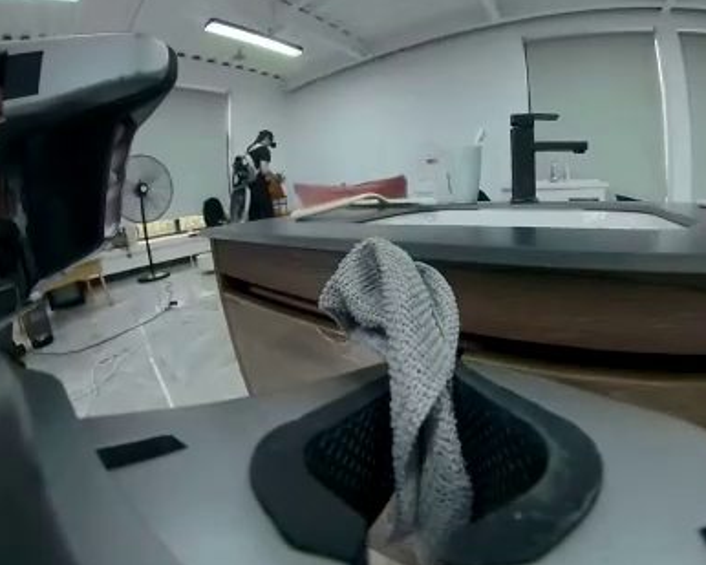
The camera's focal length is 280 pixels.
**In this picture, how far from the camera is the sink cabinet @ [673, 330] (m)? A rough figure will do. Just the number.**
0.09

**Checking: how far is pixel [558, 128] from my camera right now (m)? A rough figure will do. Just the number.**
2.06

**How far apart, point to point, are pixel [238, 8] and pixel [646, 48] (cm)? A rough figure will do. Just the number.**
424

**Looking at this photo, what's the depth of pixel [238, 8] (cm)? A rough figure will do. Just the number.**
190

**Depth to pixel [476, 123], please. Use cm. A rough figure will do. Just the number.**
256

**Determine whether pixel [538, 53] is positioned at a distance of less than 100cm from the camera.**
no

